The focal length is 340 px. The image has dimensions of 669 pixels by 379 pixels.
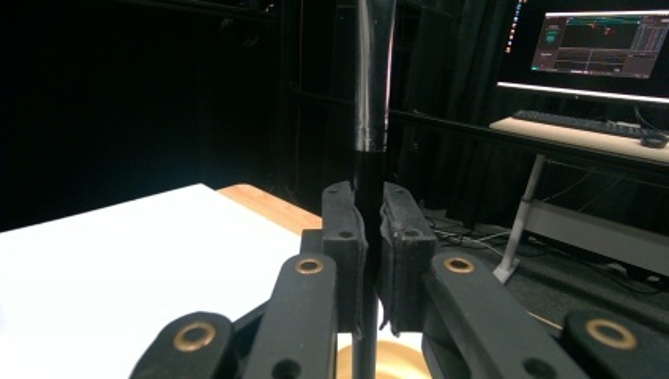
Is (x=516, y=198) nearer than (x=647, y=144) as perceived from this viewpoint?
No

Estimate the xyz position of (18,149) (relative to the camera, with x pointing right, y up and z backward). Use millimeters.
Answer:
(-854, 109, -921)

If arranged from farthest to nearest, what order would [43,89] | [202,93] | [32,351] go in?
[202,93], [43,89], [32,351]

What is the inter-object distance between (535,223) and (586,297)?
16.21 inches

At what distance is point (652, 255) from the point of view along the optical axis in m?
1.332

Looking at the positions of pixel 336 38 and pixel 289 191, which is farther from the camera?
pixel 289 191

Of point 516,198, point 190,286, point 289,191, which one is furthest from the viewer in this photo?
point 516,198

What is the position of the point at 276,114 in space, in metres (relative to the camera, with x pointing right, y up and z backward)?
(-0.247, 0.324, -1.485)

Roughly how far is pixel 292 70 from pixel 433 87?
85.3 centimetres

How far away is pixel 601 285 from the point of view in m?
1.645

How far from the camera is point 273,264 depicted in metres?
0.441

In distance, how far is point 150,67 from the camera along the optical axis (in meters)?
1.125

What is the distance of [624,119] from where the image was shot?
1.269m

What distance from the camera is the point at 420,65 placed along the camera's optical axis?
1.743 meters

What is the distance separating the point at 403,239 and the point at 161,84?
1303 mm

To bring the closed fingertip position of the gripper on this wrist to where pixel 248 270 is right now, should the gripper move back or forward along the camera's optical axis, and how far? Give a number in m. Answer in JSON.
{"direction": "forward", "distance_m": 0.312}

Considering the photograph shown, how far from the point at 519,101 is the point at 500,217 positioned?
0.644 meters

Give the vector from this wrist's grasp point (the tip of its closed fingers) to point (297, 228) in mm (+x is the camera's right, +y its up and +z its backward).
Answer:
(-69, -57, -454)

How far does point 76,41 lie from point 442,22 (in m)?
1.579

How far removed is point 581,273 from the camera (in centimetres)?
172.4

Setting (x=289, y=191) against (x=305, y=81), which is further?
(x=289, y=191)

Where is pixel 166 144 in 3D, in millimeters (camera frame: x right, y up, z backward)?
(-608, 163, -1242)

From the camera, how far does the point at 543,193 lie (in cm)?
161.9

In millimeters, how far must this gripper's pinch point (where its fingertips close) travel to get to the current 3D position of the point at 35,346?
351

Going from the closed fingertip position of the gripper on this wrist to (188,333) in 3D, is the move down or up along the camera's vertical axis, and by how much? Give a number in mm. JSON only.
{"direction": "down", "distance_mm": 16}

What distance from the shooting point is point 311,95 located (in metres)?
1.388

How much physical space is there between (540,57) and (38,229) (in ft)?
5.378
